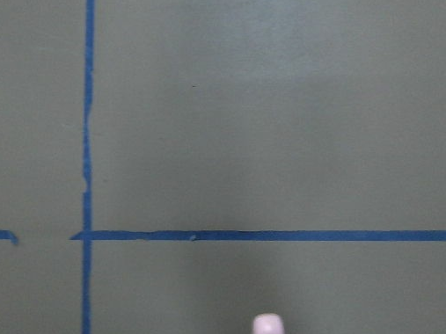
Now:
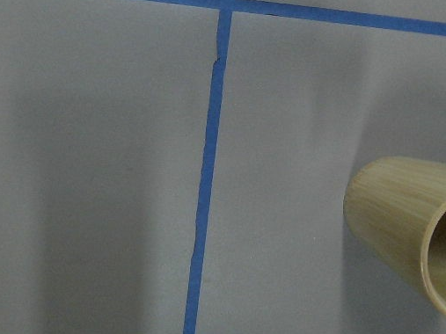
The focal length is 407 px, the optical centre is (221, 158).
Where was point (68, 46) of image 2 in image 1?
[388, 285]
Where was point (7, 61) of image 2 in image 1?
[339, 303]
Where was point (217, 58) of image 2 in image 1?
out of view
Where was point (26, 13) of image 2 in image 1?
[351, 263]
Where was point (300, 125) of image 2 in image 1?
out of view
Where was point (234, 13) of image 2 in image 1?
out of view
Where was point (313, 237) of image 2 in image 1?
out of view
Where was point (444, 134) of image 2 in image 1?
out of view
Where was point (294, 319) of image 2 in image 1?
out of view
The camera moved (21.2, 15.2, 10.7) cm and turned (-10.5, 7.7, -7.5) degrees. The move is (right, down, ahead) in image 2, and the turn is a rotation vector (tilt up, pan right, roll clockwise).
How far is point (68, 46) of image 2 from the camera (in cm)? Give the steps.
Same point in image 1: (388, 285)
Lens distortion: small
With the camera's turn undone = (388, 285) rotated by (10.5, -7.7, 7.5) degrees = (310, 219)
Shift in x = 310 - 68 = 242 px
Pixels from centre = 310 - 221 = 89 px
Depth = (focal length * move right - pixels from centre * move ahead) / shift = (407 * 21.2 - 89 * 10.7) / 242 = (8628.4 - 952.3) / 242 = 7676.1 / 242 = 31.7 cm
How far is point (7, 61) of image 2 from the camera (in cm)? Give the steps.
Same point in image 1: (339, 303)
Lens distortion: small
With the camera's turn undone = (339, 303) rotated by (10.5, -7.7, 7.5) degrees = (264, 230)
Shift in x = 264 - 7 = 257 px
Pixels from centre = 264 - 221 = 43 px
Depth = (focal length * move right - pixels from centre * move ahead) / shift = (407 * 21.2 - 43 * 10.7) / 257 = (8628.4 - 460.1) / 257 = 8168.3 / 257 = 31.8 cm
